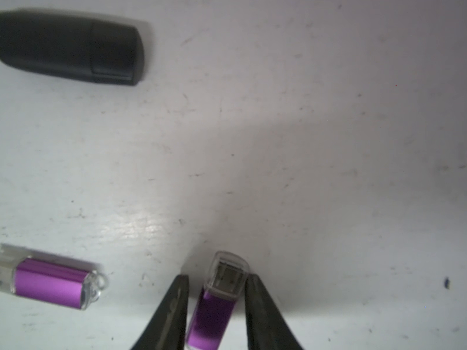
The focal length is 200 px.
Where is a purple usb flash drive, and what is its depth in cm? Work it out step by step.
Pixel: (224, 285)
Edge pixels: (199, 296), (233, 309)
Span in the image = √((233 − 199)² + (309 − 296)²) = 36 px
Physical span ≈ 1.6 cm
Depth = focal length × physical span / span in the image = 200 × 1.6 / 36 = 8.9 cm
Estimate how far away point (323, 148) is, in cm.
8.2
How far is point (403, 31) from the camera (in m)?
0.072
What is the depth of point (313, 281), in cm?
9.7
